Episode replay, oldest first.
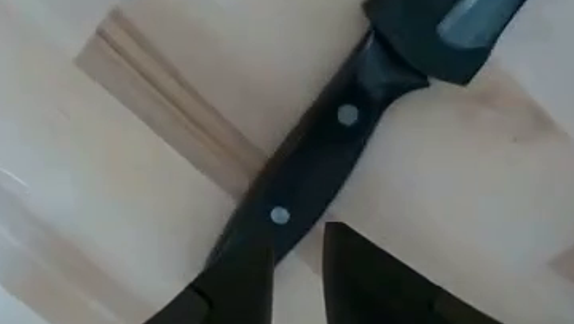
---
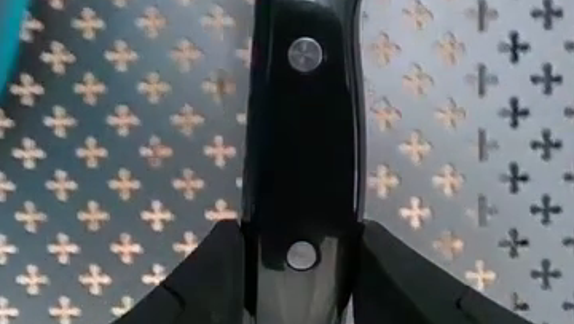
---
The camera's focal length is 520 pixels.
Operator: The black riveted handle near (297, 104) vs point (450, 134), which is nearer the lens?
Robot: the black riveted handle near (297, 104)
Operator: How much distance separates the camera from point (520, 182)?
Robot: 0.131 m
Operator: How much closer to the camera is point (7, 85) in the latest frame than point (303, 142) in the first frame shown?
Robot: 0.026 m
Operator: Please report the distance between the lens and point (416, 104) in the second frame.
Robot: 0.129 m
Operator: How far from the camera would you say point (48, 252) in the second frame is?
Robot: 0.128 m
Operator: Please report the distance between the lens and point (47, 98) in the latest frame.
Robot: 0.126 m
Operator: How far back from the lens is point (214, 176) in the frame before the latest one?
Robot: 0.170 m
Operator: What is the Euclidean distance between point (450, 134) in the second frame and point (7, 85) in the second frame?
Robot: 0.111 m
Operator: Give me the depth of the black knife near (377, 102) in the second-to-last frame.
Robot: 0.148 m
